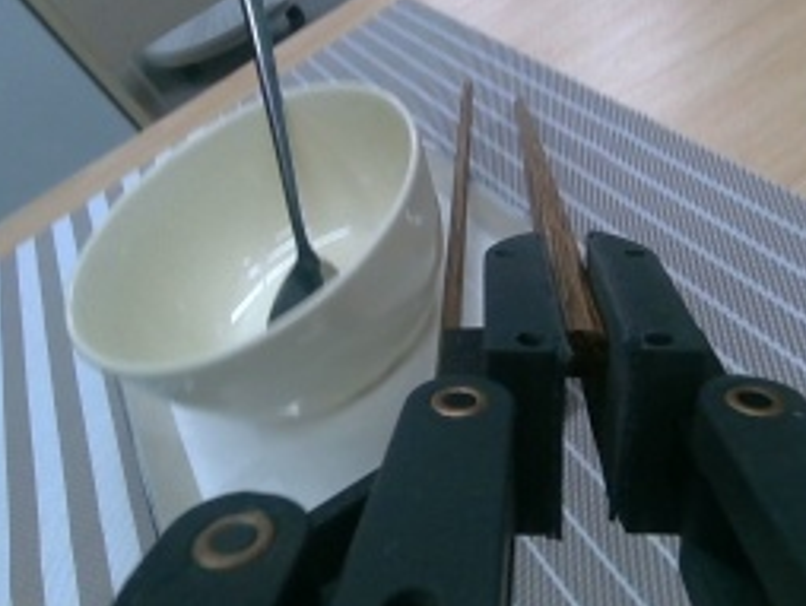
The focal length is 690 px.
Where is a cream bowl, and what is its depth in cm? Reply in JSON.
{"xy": [191, 252], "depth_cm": 24.8}
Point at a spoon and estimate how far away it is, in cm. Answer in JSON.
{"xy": [252, 4], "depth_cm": 25.4}
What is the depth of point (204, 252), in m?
0.250
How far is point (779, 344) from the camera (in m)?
0.199
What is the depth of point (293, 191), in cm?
24.7
